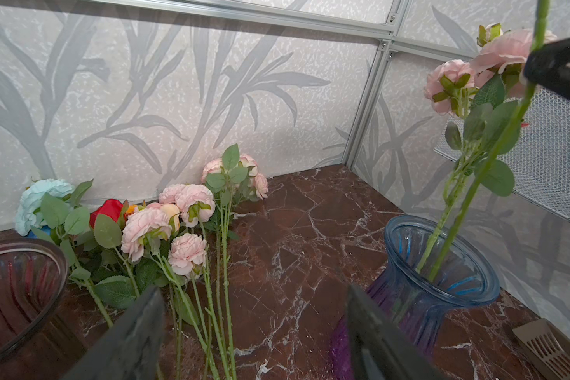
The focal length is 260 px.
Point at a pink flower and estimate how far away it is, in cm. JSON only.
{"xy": [189, 245], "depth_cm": 41.5}
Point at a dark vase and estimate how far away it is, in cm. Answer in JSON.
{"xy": [416, 303], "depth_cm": 25.5}
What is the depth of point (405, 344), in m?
0.066
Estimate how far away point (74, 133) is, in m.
0.492
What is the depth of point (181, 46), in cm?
51.1
